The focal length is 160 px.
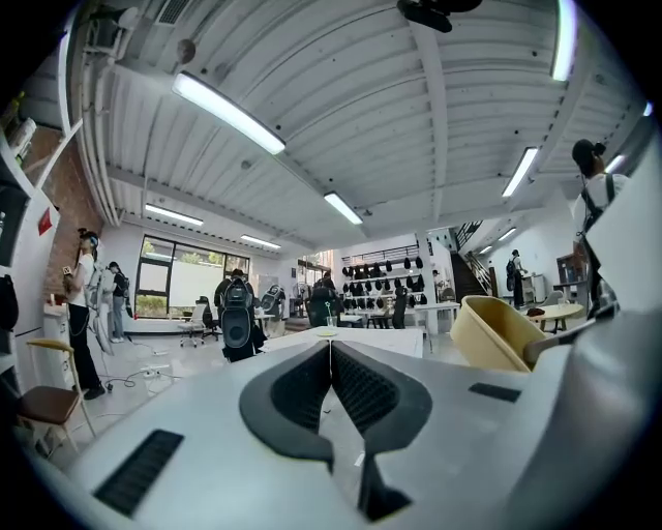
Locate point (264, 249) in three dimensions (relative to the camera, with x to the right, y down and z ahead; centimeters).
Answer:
(-248.3, -57.5, 559.2)

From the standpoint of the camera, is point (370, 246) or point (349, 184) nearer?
point (349, 184)

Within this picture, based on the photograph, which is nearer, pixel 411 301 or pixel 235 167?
pixel 235 167

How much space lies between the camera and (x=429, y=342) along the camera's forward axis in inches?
107.22

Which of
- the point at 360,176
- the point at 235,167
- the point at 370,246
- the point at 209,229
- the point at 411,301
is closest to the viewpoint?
the point at 235,167

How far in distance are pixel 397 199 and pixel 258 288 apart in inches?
199.14

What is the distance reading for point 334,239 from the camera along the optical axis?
523.3 centimetres

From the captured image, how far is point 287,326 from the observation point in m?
5.226

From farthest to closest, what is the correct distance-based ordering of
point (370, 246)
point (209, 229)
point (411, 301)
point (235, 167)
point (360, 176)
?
point (370, 246) > point (209, 229) > point (411, 301) > point (360, 176) > point (235, 167)

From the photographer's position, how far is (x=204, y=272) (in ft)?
14.161

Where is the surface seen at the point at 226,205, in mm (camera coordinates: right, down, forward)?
(-2289, -1314, 2937)

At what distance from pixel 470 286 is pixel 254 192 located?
801.5 centimetres

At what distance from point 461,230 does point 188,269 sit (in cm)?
1072.4

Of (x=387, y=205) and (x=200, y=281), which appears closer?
(x=387, y=205)

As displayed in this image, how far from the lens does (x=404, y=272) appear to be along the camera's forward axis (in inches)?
140.84

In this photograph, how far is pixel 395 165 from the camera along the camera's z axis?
2.161 m

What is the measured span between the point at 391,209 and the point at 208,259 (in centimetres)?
575.7

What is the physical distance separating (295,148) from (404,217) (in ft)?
10.759

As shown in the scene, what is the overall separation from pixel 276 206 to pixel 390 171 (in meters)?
2.404

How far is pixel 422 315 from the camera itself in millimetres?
3513

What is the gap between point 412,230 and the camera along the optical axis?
13.224 feet

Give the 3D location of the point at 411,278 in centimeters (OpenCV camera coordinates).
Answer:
(185.4, 31.5, 335.5)

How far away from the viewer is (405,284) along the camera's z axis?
3474 mm
